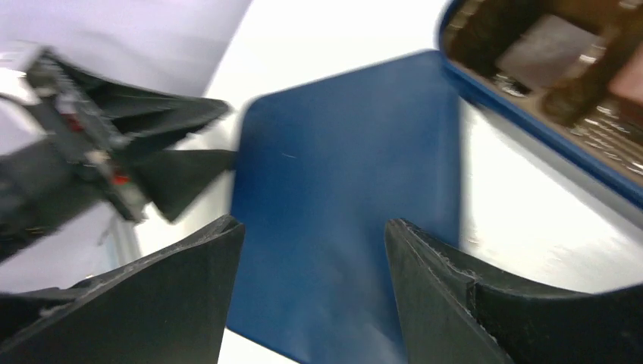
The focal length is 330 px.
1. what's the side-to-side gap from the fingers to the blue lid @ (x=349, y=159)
0.9 inches right
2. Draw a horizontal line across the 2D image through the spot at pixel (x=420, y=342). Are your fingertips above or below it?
above
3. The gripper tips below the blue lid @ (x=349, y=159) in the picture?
yes
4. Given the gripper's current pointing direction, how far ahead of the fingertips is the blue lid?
about 2.4 inches
